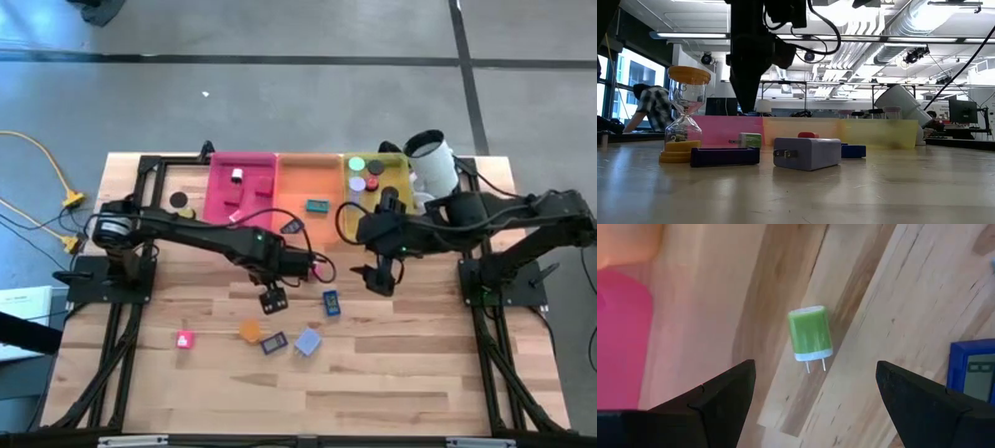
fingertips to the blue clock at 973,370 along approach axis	45 mm.
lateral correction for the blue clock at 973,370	Right.
